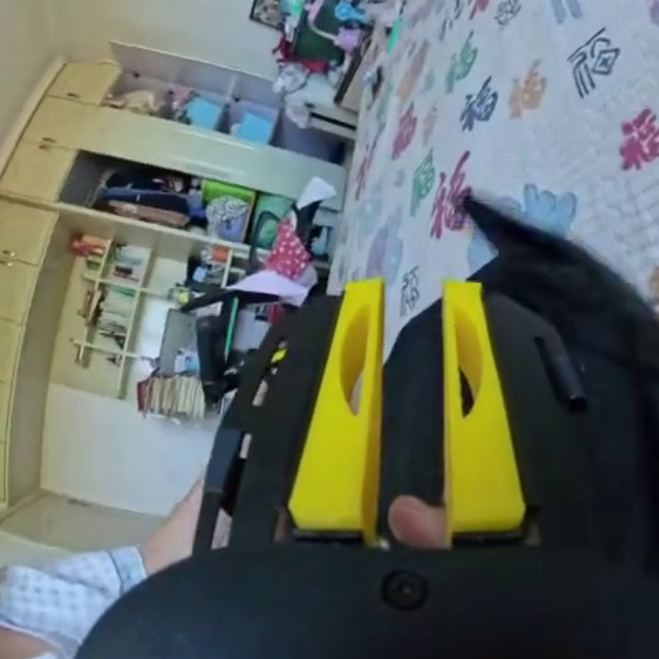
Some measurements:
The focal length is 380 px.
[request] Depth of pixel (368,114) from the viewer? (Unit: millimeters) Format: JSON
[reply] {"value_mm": 1163}
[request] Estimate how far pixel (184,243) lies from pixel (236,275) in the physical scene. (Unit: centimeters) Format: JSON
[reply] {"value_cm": 46.5}
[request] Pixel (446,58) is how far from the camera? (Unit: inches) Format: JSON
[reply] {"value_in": 21.7}
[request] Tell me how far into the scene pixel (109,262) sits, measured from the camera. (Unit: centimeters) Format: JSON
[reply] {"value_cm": 285.8}
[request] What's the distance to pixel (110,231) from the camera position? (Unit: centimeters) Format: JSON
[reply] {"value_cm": 269.2}
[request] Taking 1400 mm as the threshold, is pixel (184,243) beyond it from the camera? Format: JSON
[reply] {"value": true}
